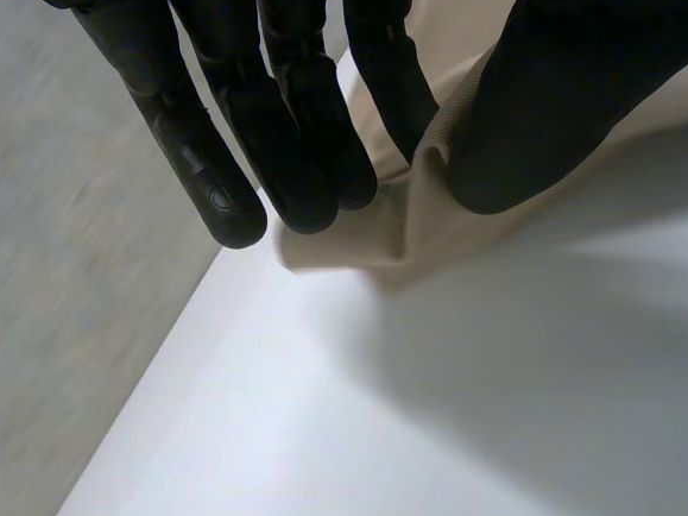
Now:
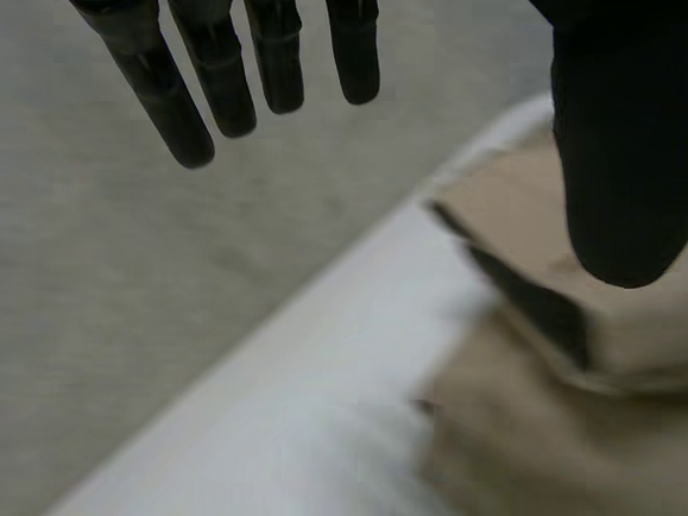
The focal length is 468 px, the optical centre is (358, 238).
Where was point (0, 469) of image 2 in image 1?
[15, 426]
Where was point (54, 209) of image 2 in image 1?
out of view
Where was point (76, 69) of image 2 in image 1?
out of view
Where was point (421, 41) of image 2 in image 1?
out of view
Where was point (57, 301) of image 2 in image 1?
[11, 214]
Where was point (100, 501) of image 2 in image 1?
[148, 425]
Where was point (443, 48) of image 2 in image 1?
out of view
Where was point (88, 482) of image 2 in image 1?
[126, 413]
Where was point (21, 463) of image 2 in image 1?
[39, 414]
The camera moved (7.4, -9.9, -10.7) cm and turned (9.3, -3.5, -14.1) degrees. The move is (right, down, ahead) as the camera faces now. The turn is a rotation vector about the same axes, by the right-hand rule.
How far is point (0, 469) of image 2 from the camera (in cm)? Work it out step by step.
In image 1: (15, 426)
Lens distortion: small
With the camera's turn undone = (15, 426) rotated by (-9.3, 3.5, 14.1) degrees = (-8, 418)
Disparity in y = 418 - 469 = -51 px
Pixels from centre = 418 - 238 = 180 px
Depth = (focal length * move down - pixels from centre * move ahead) / disparity = (468 * (-9.9) - 180 * (-10.7)) / (-51) = (-4633.2 - (-1926)) / (-51) = -2707.2 / (-51) = 53.1 cm
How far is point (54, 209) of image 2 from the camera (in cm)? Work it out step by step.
In image 1: out of view, so can't triangulate
Estimated depth ~ 54.5 cm
